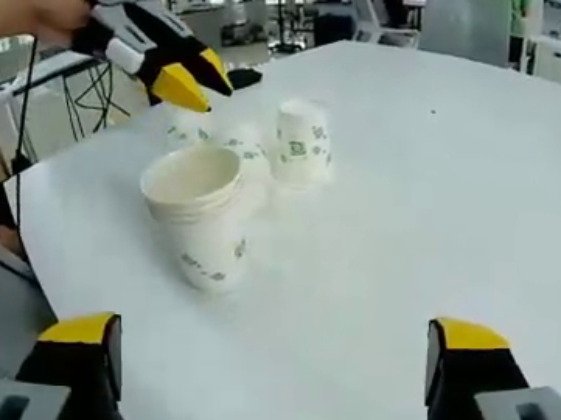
What does the white paper cup at pixel (193, 187) measure lengthwise?
0.112 meters

distance camera the white paper cup at pixel (193, 187)
0.247 meters

